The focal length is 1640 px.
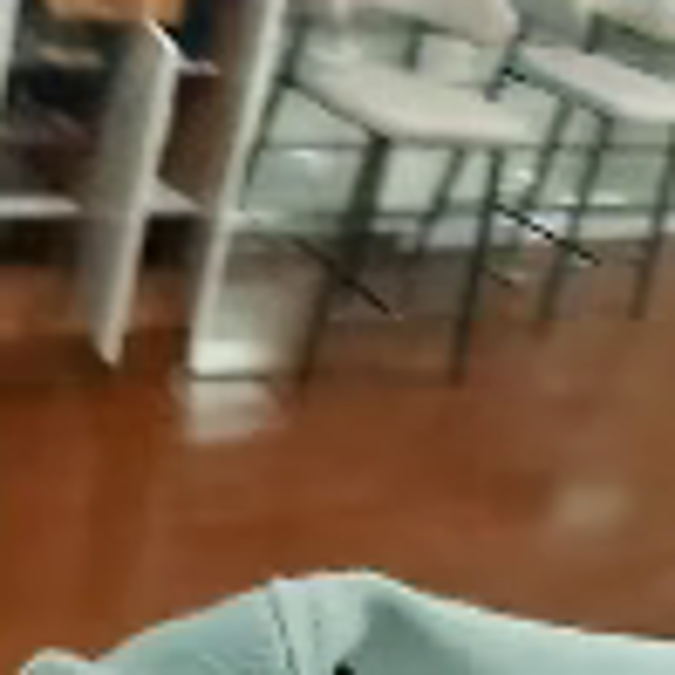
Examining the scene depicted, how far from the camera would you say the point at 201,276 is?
3250mm

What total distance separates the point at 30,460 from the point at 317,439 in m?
0.635

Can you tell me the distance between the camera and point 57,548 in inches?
102.57

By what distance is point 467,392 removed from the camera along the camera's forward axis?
3660 mm

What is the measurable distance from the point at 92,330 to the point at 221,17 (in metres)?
0.642

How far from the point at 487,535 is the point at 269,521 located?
0.451m

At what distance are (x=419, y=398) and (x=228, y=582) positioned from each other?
0.987 meters

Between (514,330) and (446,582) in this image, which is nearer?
(446,582)

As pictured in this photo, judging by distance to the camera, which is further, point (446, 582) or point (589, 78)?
point (589, 78)

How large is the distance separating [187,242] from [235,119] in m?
0.352

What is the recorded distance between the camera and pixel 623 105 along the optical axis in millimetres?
3979

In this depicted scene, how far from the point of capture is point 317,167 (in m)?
3.745

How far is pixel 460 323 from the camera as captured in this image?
12.985ft

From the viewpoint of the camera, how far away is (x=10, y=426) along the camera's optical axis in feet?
9.607

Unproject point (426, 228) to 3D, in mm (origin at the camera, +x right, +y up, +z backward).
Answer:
(228, 280, -4255)

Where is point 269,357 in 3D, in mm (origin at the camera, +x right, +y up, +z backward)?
(-145, -44, -3496)

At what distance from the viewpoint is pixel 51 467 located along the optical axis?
2841 mm

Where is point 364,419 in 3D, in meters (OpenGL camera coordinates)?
(0.056, -0.169, -3.387)

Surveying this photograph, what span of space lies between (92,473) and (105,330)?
0.381 meters

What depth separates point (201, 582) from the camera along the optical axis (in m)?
2.648
